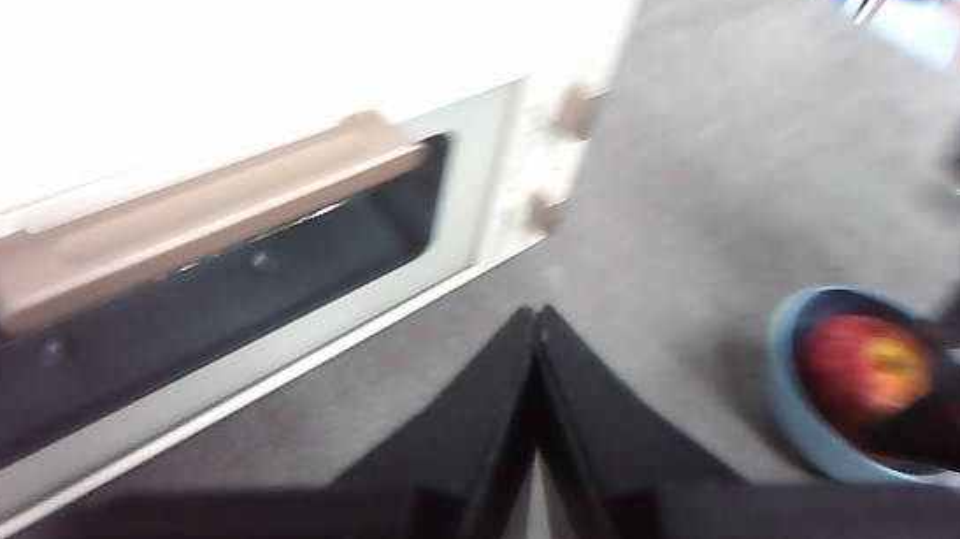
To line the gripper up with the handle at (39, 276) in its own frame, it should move 13.4 cm left and 3.1 cm down.
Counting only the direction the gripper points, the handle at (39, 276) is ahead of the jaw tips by 7.8 cm.
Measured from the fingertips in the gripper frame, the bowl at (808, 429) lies 14.8 cm right, 21.0 cm down and 24.2 cm forward.
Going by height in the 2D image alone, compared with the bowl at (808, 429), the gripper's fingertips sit higher.
